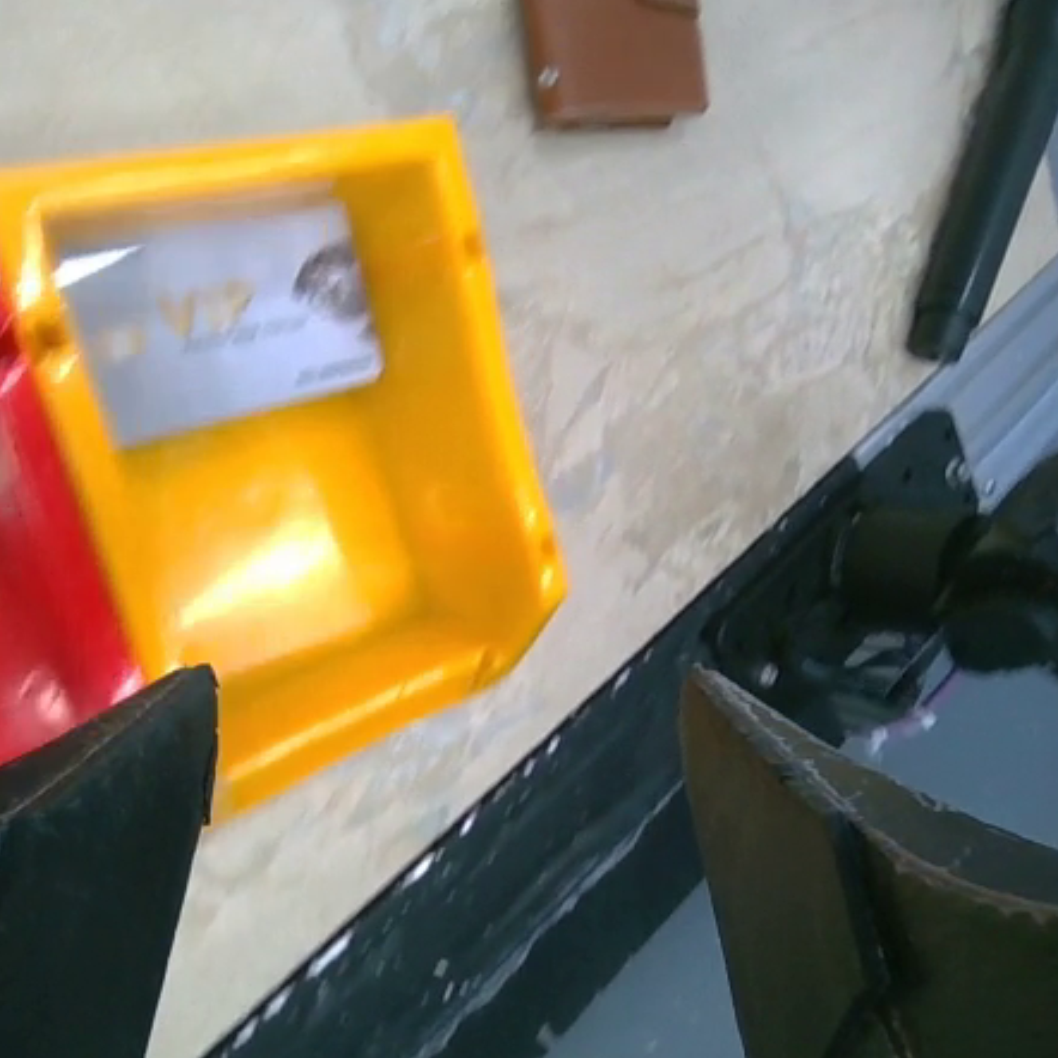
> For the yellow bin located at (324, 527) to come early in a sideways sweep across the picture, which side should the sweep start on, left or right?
left
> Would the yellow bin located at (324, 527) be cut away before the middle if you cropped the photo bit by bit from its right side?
no
